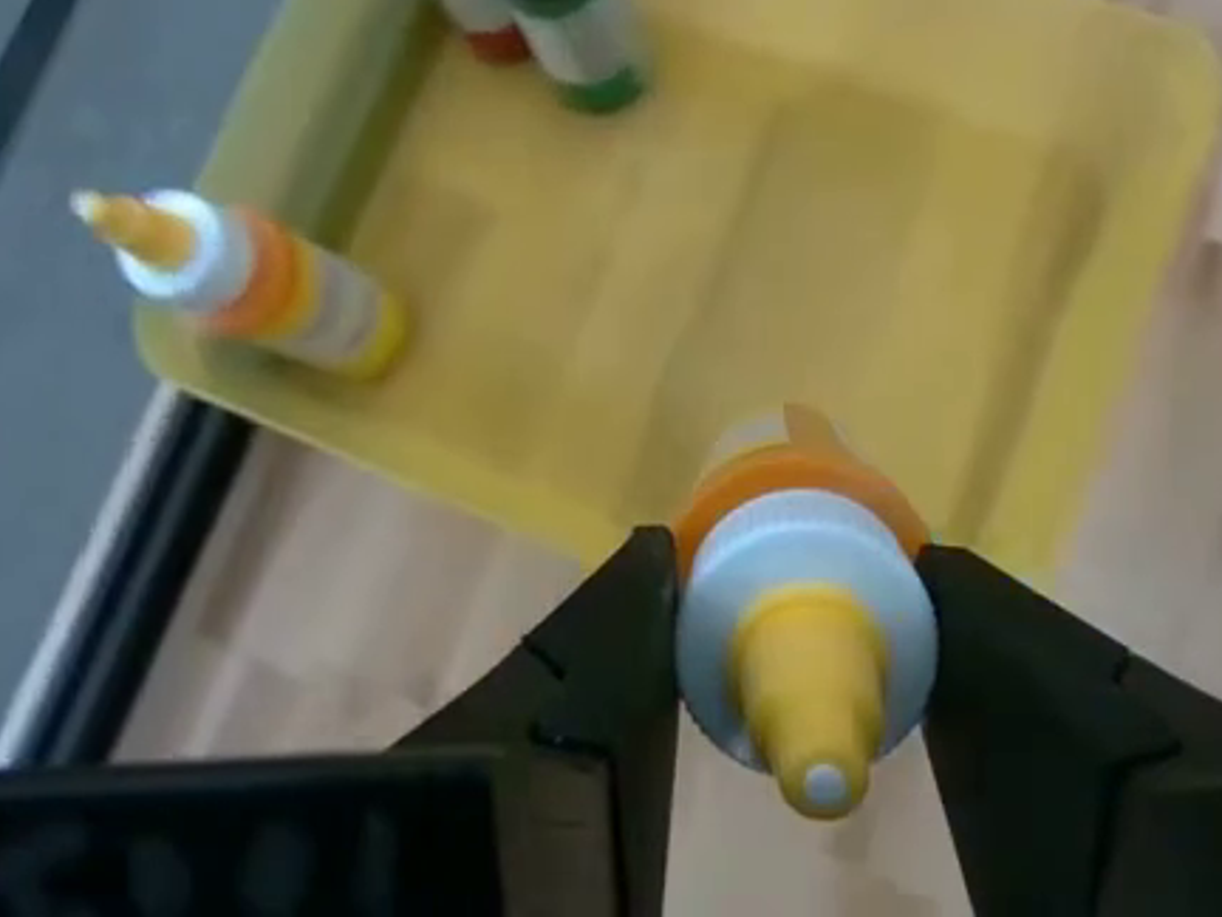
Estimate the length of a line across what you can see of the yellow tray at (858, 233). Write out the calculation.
True size ≈ 27.7 cm
Edges: (247, 80), (1124, 373)
Apparent size = √((1124 − 247)² + (373 − 80)²) = 925 px
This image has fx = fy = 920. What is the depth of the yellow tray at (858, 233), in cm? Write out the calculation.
Depth = focal length × true size / apparent size = 920 × 27.7 / 925 = 27.6 cm
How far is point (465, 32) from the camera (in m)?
0.304
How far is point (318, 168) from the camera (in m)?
0.303
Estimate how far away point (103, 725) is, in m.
0.302
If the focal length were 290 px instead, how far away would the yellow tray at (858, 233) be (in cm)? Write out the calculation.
Depth = focal length × true size / apparent size = 290 × 27.7 / 925 = 8.7 cm
